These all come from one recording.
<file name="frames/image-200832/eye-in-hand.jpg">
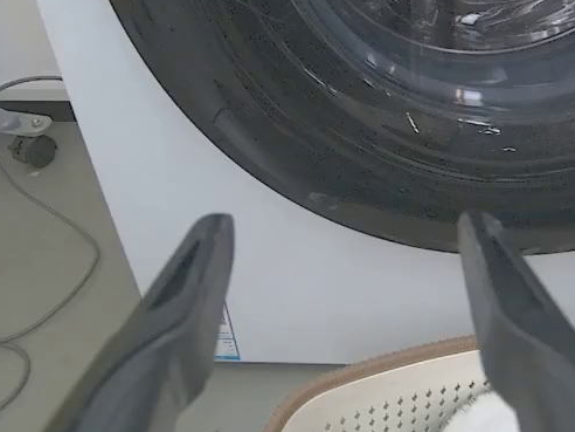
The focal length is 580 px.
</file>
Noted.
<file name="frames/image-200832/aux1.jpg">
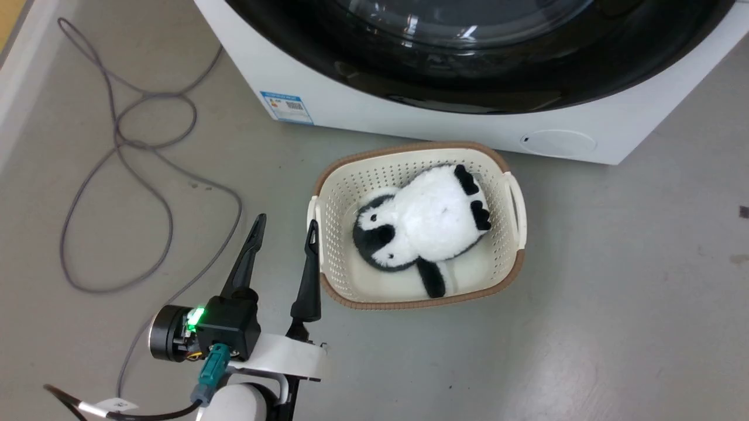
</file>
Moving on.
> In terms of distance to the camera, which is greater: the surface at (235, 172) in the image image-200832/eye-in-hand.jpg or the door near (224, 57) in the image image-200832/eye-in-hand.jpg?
surface at (235, 172) in the image image-200832/eye-in-hand.jpg
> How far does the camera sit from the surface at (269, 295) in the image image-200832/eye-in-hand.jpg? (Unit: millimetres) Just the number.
531
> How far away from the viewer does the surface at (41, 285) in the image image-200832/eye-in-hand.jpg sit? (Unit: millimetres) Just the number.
785
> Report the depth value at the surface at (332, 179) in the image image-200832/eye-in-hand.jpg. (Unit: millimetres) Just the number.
395
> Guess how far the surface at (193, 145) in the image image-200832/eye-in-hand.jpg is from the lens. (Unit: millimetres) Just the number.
431
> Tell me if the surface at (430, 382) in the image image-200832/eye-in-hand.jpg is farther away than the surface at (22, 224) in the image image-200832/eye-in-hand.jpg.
No.
